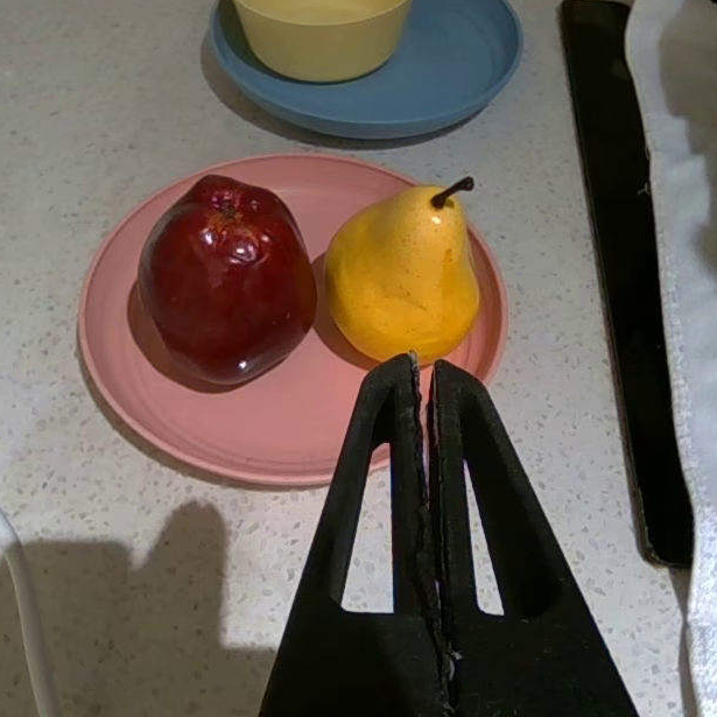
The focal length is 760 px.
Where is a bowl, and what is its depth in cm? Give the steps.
Pixel: (320, 32)
Endpoints: (246, 36), (400, 36)
Size in the image = 400 − 246 = 154 px
Physical size ≈ 9.4 cm
Depth = focal length × physical size / size in the image = 760 × 9.4 / 154 = 46.4 cm
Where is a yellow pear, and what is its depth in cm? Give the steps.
Pixel: (402, 282)
Endpoints: (326, 277), (472, 269)
Size in the image = √((472 − 326)² + (277 − 269)²) = 146 px
Physical size ≈ 6.3 cm
Depth = focal length × physical size / size in the image = 760 × 6.3 / 146 = 32.8 cm
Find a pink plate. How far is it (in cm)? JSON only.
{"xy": [258, 434], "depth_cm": 33.2}
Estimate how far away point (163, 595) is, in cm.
29.9
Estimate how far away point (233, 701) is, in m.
0.28
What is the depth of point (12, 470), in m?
0.32
